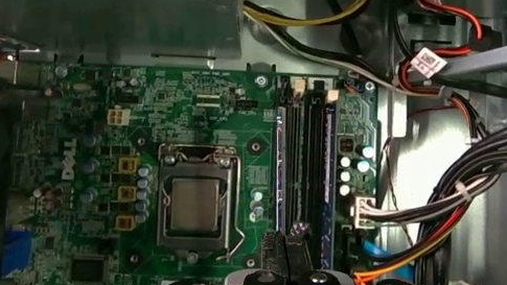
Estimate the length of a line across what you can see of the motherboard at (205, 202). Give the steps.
Actual size ≈ 21.4 cm
Edge pixels: (15, 195), (350, 209)
Size in the image = √((350 - 15)² + (209 - 195)²) = 335 px
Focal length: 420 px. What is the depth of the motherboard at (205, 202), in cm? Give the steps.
Distance from the camera = focal length × actual size / size in the image = 420 × 21.4 / 335 = 26.8 cm
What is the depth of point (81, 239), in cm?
26.5
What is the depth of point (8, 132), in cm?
21.7
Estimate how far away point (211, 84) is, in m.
0.276
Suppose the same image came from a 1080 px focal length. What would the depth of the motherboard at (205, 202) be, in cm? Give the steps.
Distance from the camera = focal length × actual size / size in the image = 1080 × 21.4 / 335 = 69.0 cm
